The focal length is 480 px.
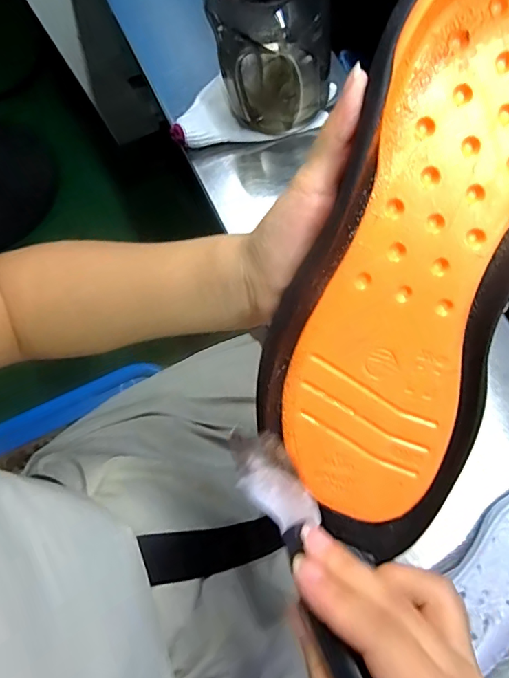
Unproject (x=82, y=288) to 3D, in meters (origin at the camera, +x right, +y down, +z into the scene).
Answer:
(-0.094, -0.030, 0.295)

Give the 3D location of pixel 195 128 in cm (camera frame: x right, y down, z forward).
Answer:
(-6.3, -24.9, 57.4)

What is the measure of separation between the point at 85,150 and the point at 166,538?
139.5cm

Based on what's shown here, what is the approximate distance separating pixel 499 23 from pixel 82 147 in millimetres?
1503

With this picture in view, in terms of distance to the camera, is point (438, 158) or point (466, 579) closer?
point (438, 158)

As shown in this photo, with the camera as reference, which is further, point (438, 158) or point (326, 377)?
point (326, 377)

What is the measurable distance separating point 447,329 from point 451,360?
0.68 inches

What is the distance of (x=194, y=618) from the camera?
347mm

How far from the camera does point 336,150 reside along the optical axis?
0.655ft

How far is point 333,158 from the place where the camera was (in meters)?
0.202

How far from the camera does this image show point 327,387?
247mm

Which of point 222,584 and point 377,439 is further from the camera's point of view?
point 222,584

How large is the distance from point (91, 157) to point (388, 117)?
148.1cm

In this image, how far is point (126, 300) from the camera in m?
0.288

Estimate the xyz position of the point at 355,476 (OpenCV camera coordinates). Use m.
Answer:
(0.057, 0.075, 0.259)

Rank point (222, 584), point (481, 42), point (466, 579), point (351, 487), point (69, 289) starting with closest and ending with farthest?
1. point (481, 42)
2. point (351, 487)
3. point (69, 289)
4. point (222, 584)
5. point (466, 579)

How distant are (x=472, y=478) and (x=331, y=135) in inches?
16.30

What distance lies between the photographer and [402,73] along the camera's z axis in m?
0.183

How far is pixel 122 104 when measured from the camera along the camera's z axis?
3.781 feet

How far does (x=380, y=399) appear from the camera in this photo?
24.4cm

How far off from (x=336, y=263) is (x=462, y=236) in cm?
5.9

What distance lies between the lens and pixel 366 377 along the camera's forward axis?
0.241 metres

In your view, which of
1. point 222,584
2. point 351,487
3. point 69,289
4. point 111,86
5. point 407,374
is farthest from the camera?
point 111,86
